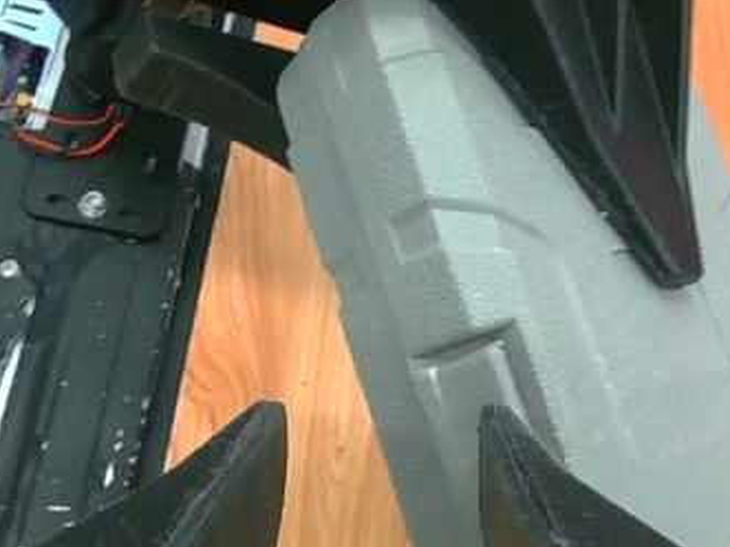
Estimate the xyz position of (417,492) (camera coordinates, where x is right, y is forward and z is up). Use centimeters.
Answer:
(1.0, 16.6, -4.3)

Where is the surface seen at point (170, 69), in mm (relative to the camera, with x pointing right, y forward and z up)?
(-42, 193, 45)

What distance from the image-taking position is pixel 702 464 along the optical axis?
17.3cm

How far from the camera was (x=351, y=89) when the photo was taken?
0.17 meters

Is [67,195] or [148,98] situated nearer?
[148,98]

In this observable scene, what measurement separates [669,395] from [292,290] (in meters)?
0.30

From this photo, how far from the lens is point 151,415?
408 mm

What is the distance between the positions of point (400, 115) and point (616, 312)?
0.194ft

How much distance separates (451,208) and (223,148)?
0.34m

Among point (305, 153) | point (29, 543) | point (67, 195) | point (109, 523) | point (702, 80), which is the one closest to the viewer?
point (109, 523)

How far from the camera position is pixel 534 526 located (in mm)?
89

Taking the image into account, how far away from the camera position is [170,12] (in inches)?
7.57

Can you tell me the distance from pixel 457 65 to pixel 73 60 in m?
0.33

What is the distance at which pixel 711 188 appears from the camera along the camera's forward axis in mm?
213

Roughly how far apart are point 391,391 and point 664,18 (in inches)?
4.22

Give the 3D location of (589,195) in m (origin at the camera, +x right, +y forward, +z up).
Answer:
(0.048, 0.180, 0.017)

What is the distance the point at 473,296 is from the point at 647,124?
0.07 metres

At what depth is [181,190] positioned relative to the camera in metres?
0.47

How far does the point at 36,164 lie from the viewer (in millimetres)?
447

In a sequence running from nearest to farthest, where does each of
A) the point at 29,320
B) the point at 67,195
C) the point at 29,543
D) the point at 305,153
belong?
the point at 305,153
the point at 29,543
the point at 29,320
the point at 67,195

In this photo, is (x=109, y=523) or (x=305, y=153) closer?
(x=109, y=523)

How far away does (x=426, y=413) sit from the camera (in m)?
0.16

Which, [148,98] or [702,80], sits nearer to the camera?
[148,98]
